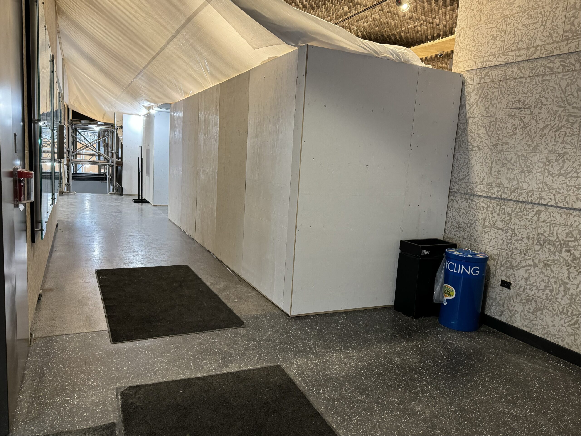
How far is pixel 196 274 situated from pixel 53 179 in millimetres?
1954

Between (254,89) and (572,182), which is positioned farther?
(254,89)

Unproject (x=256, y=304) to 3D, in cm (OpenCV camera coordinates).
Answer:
(-33, 84, 392)

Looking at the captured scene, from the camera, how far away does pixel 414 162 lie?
3938 mm

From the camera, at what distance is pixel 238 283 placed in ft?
14.9

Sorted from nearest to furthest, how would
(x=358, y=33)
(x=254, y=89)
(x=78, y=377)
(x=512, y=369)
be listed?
(x=78, y=377) → (x=512, y=369) → (x=254, y=89) → (x=358, y=33)

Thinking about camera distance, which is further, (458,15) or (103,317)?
(458,15)

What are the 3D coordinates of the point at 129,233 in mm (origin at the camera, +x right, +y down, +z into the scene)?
(-2733, 261, 6836)

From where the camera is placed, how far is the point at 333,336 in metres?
3.29

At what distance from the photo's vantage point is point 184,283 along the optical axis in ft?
14.5

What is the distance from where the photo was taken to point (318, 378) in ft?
8.60

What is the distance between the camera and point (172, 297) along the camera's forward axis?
13.0 feet

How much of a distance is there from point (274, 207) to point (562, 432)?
2.65m

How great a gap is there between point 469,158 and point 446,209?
57 cm

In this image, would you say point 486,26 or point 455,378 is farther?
point 486,26

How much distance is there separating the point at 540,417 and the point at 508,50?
2.98m

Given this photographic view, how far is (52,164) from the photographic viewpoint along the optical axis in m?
4.23

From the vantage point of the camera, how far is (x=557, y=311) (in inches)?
127

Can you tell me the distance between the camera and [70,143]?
13195mm

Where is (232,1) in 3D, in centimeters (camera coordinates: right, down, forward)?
(-44, -164, 304)

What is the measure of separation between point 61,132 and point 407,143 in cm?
337

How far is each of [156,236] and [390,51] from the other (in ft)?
15.7

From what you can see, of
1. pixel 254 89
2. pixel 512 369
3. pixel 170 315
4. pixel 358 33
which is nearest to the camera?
pixel 512 369
